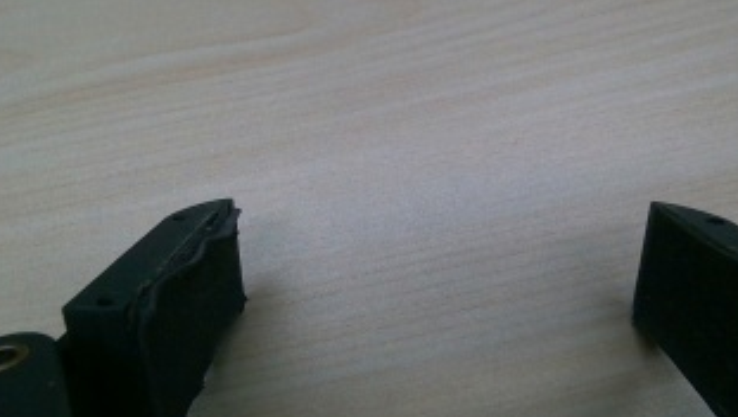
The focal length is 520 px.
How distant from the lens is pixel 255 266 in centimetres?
10.9

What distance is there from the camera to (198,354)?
7.6 centimetres

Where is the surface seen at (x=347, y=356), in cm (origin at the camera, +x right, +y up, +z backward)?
(-0.4, -2.8, -9.9)

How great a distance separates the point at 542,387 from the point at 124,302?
72 mm

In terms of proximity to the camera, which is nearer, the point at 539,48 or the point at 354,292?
the point at 354,292

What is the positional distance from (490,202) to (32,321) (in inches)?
3.84

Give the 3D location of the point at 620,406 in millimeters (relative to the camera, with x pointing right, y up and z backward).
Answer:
(46, -36, -92)

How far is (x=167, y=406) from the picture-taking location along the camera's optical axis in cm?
6.8

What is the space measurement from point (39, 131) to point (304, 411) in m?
0.095

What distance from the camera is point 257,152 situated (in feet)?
0.401

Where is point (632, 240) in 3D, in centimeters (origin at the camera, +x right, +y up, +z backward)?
(5.6, -0.7, -10.7)

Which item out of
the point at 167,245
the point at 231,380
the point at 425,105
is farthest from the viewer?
the point at 425,105

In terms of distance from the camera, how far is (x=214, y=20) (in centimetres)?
14.4

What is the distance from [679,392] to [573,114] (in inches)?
2.56

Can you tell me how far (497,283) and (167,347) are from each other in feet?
0.209

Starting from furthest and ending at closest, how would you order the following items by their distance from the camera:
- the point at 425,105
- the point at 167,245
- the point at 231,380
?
the point at 425,105 → the point at 231,380 → the point at 167,245

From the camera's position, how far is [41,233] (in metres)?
0.115

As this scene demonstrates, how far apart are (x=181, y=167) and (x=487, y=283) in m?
0.074

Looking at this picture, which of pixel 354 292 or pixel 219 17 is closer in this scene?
pixel 354 292

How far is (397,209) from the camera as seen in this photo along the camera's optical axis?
113mm

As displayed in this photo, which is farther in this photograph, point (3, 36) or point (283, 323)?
point (3, 36)

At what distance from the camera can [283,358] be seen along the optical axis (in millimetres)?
100

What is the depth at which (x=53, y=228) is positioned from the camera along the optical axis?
0.379 ft
